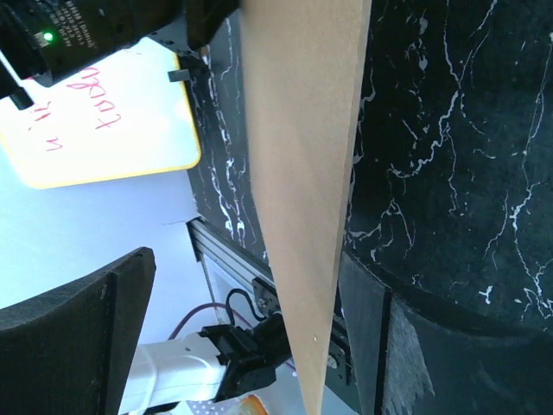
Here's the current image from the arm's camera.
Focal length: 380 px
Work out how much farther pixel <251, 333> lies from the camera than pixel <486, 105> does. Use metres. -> 0.279 metres
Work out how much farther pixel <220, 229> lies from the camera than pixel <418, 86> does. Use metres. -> 0.383 metres
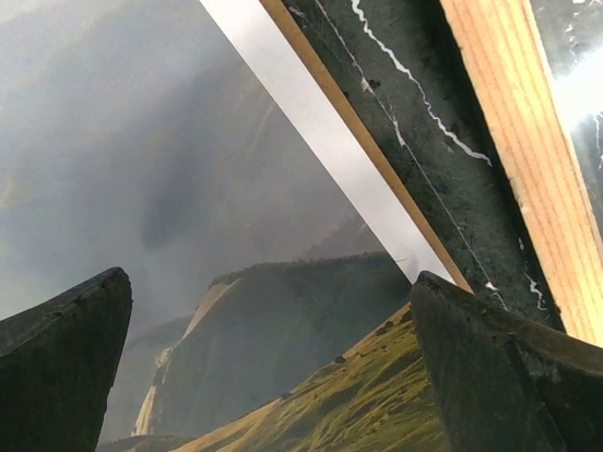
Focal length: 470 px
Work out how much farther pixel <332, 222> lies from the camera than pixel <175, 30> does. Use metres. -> 0.028 metres
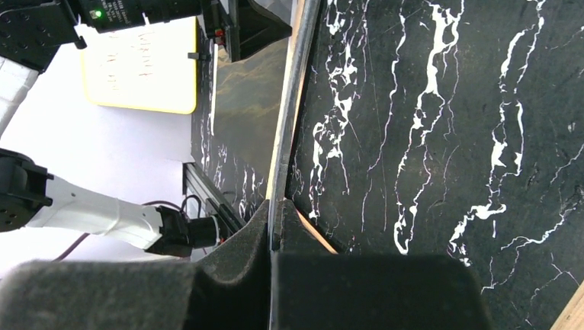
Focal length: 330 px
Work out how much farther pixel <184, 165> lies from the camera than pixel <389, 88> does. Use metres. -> 0.669 metres
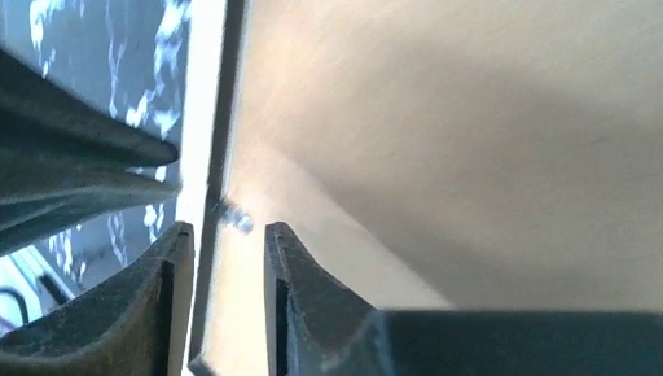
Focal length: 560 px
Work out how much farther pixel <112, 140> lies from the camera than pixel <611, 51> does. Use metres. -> 0.074 metres
